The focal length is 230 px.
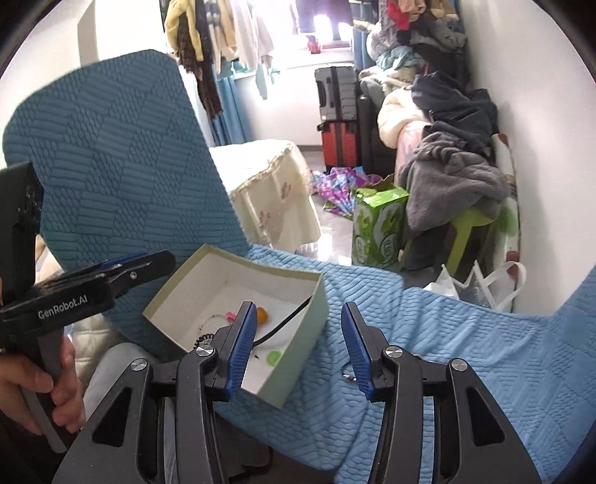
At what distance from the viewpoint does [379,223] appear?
2.501 ft

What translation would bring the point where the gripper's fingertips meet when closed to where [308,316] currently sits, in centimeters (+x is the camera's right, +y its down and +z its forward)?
(1.5, 4.7, 14.4)

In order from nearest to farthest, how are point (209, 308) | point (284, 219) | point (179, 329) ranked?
1. point (179, 329)
2. point (209, 308)
3. point (284, 219)

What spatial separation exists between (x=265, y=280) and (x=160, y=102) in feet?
1.20

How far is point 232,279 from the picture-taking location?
44.6 cm

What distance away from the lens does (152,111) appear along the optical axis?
277 mm

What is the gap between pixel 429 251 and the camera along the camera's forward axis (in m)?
0.83

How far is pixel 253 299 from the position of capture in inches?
16.75

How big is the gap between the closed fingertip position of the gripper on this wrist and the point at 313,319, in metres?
0.17

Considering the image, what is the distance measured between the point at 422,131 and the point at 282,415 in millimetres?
954

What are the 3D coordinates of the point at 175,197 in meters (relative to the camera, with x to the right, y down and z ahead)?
(-0.212, -0.089, 0.356)

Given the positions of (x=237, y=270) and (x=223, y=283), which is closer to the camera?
(x=237, y=270)

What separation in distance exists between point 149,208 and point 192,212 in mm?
91

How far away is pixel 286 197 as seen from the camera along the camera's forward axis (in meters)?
0.76

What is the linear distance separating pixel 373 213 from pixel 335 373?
557 millimetres

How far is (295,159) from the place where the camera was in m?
0.76

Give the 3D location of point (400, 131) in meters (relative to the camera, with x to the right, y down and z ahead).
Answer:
(0.485, -0.541, 0.882)

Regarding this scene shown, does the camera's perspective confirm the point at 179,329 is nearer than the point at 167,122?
No

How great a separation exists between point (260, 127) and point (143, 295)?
2344 millimetres

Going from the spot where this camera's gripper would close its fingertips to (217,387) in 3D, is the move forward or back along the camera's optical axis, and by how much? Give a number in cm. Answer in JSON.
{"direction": "back", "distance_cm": 7.0}

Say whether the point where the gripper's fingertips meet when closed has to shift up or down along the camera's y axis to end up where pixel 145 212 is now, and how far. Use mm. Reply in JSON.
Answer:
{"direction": "up", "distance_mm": 95}

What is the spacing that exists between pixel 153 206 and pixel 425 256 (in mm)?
943

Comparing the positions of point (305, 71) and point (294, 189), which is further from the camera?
point (305, 71)

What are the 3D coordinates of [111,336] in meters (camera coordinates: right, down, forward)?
(-0.318, 0.151, 0.276)

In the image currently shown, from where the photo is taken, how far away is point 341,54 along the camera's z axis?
134.0 centimetres

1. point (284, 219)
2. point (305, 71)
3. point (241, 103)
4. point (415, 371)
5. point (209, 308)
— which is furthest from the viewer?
point (241, 103)

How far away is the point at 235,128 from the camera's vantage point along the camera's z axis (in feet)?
6.87
